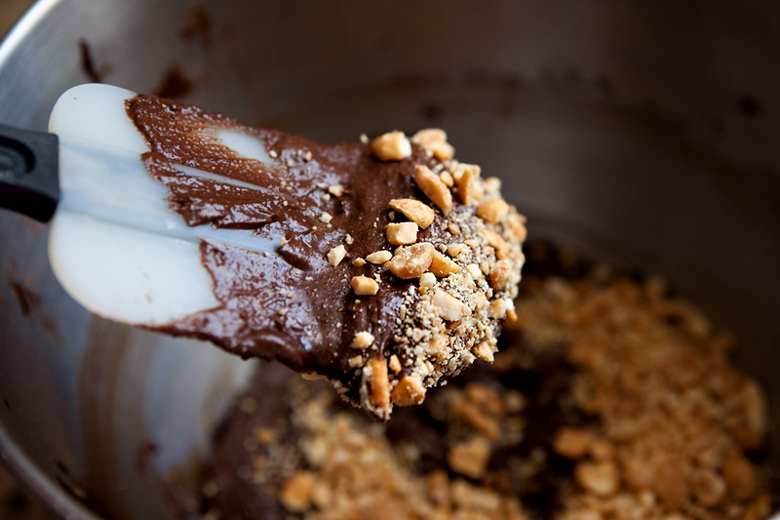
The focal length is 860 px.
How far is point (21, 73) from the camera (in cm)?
24.1
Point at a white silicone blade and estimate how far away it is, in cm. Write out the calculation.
Pixel: (127, 217)
Edge pixels: (72, 88), (172, 320)
Size in pixels = √((172 − 72)² + (320 − 88)²) = 253 px
Actual size ≈ 5.8 cm
Depth = focal length × actual size / size in pixels = 860 × 5.8 / 253 = 19.7 cm
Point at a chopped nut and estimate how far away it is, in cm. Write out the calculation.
Pixel: (375, 388)
Edge pixels: (372, 358), (379, 418)
Size in pixels = √((379 − 372)² + (418 − 358)²) = 60 px
Actual size ≈ 1.4 cm
Depth = focal length × actual size / size in pixels = 860 × 1.4 / 60 = 20.1 cm
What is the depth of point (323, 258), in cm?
20.8
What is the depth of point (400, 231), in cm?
20.6
